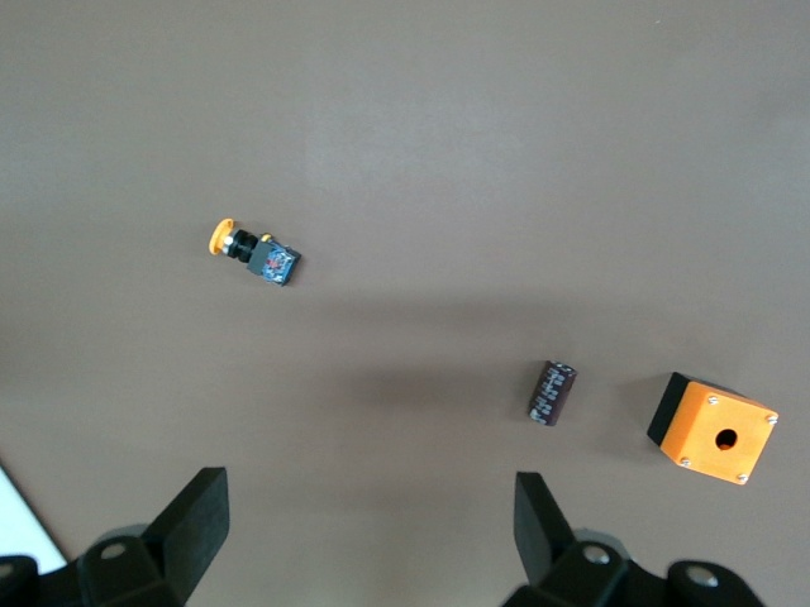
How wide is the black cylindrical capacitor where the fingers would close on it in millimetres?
33mm wide.
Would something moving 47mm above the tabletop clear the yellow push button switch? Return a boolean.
false
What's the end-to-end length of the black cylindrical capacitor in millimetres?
It's 64mm long.
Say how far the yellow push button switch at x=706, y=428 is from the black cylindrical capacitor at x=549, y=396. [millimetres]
Estimated: 144mm.
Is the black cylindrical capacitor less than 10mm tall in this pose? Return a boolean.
false
